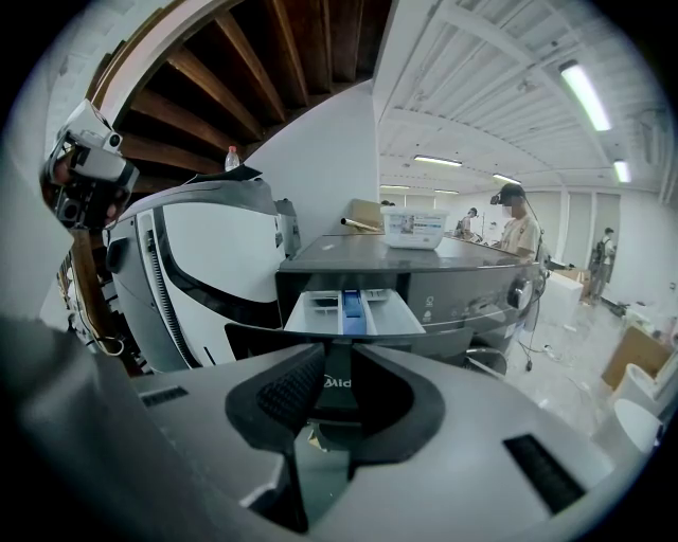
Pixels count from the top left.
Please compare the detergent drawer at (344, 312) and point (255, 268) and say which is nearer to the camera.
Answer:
detergent drawer at (344, 312)
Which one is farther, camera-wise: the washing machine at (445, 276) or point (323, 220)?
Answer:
point (323, 220)
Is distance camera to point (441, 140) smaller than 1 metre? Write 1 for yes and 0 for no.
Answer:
0
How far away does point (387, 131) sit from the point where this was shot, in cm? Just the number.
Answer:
233.8
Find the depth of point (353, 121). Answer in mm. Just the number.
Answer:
1275
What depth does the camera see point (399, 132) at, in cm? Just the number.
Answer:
232.1
